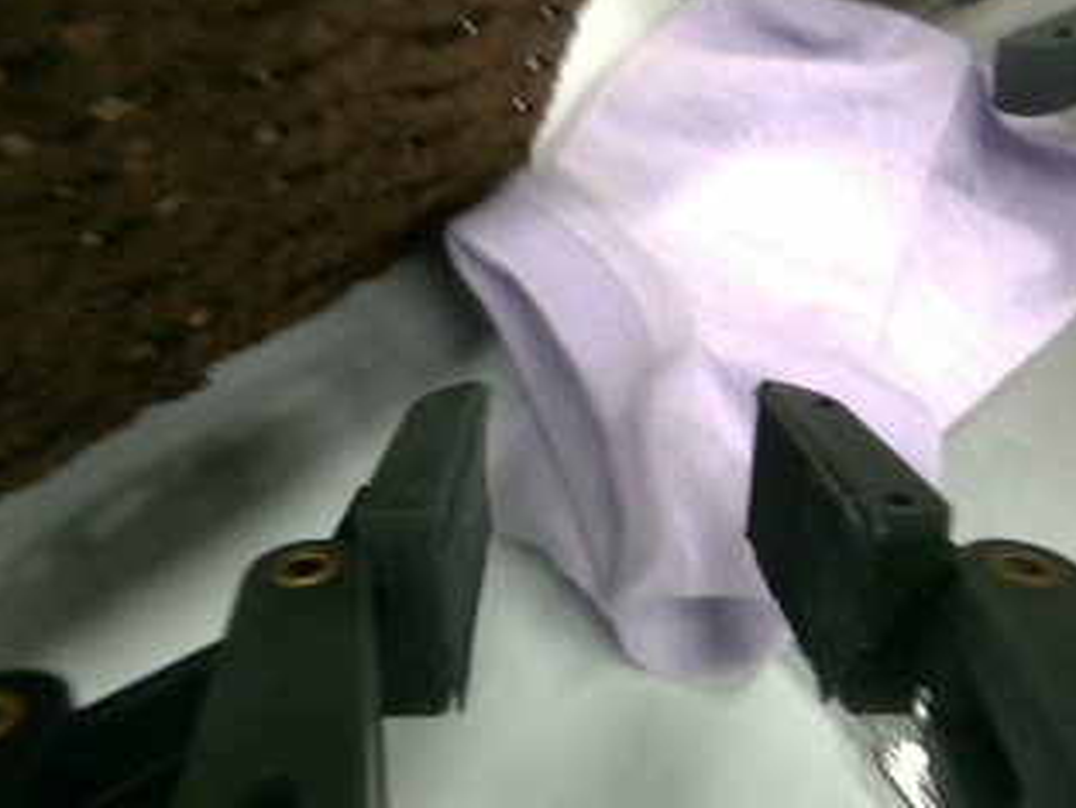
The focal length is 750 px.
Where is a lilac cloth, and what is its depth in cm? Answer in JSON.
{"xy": [795, 221], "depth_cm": 17.3}
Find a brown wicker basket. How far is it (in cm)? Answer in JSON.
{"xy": [139, 159], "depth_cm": 8.8}
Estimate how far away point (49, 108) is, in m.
0.073
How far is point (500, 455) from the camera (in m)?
0.130
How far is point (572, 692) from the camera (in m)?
0.131
